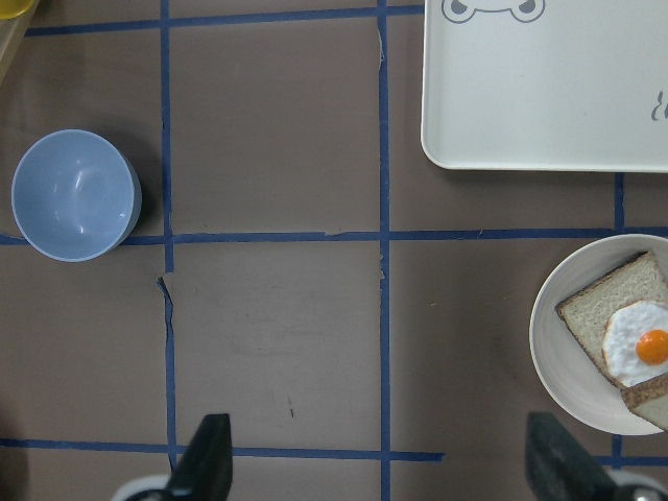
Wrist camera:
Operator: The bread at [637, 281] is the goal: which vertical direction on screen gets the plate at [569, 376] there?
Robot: Up.
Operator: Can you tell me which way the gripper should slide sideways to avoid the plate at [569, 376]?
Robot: Left.
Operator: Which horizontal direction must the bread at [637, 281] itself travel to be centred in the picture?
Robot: Left.
